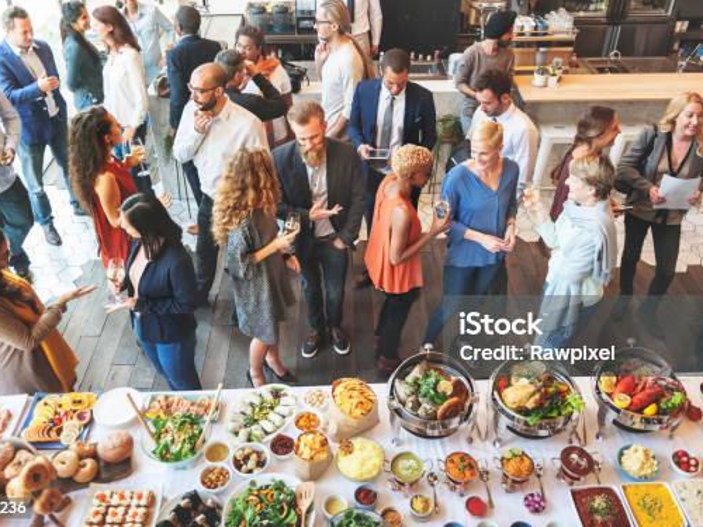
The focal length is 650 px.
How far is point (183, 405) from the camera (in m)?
2.631
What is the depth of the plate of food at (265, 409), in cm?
258.4
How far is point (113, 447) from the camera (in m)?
2.369
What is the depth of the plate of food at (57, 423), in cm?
255.7
